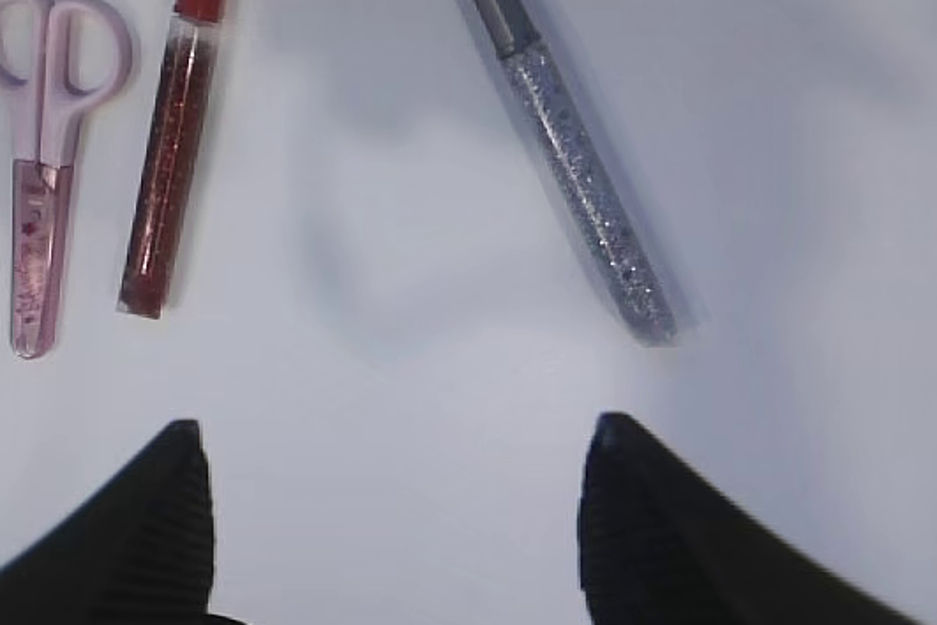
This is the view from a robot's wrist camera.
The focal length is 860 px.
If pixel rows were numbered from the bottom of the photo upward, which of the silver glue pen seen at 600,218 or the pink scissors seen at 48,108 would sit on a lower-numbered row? the silver glue pen
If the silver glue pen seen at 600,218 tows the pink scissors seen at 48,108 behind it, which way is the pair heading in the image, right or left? right
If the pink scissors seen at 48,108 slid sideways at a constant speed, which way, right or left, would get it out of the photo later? right
